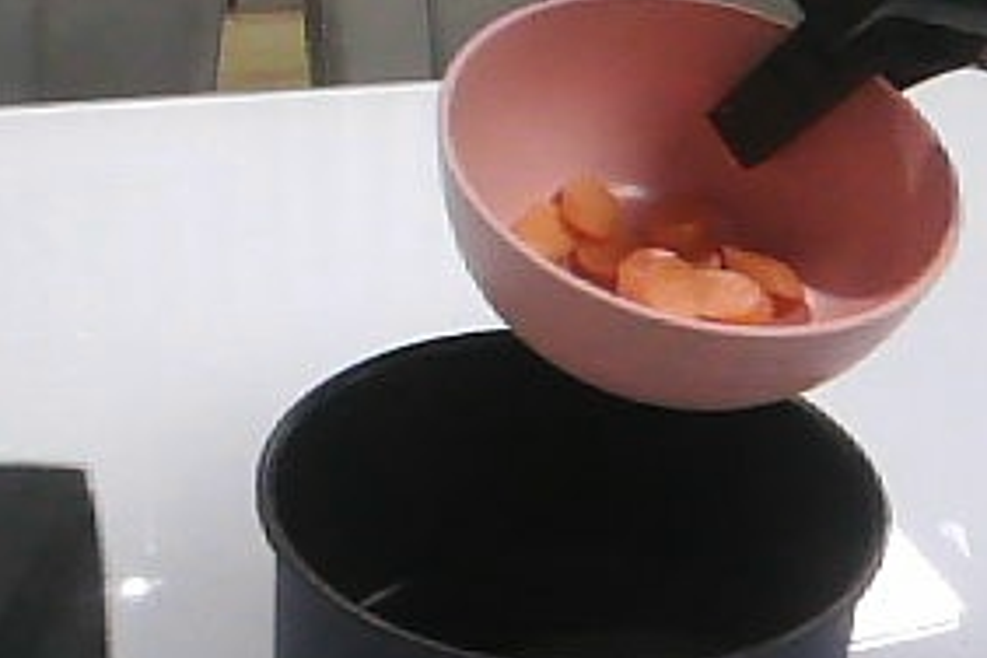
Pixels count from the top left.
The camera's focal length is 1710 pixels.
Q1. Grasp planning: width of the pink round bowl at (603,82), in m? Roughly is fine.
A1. Just about 0.13 metres.

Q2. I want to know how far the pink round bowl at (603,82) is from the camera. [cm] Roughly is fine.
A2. I'd estimate 47 centimetres.

